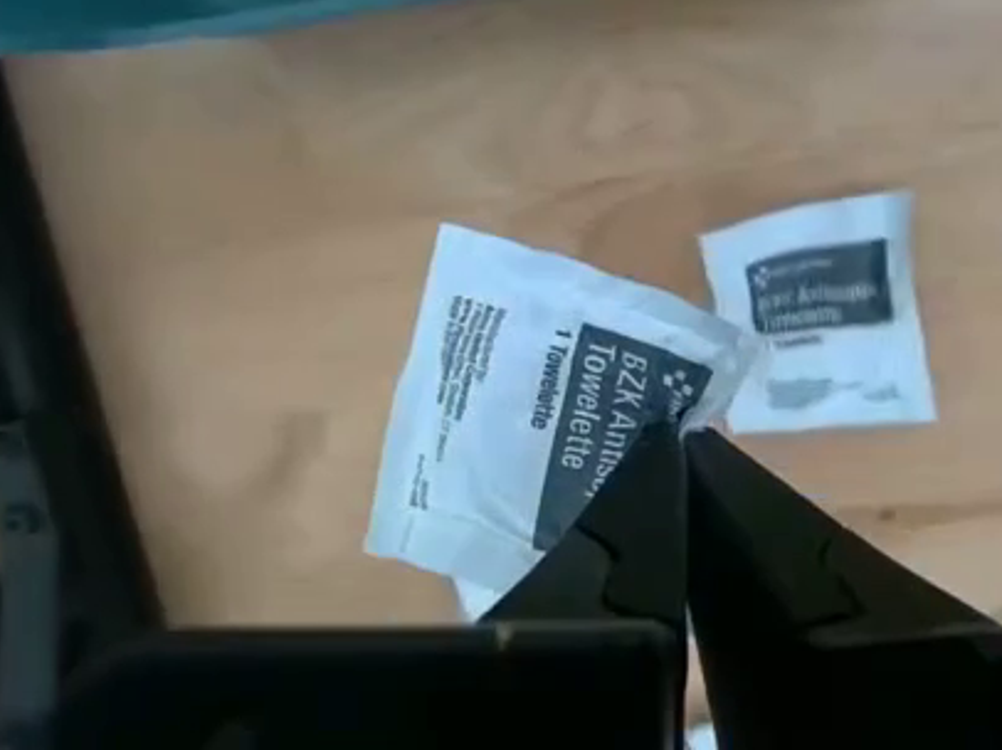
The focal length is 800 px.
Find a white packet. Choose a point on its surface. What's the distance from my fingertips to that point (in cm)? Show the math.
Where the fingertips would meet: at (675, 454), depth ≈ 11.0 cm
White packet: at (810, 265), depth ≈ 18.9 cm
Ahead = object depth - fingertip depth = 18.9 - 11.0 = 7.9 cm
Right of the fingertips ≈ 3.9 cm
Down from the fingertips ≈ -3.1 cm
Straight-line distance = √(ahead² + right² + down²) = √(7.9² + 3.9² + (-3.1)²) = 9.3 cm
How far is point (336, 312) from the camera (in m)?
0.213
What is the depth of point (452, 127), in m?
0.198
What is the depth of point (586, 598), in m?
0.061
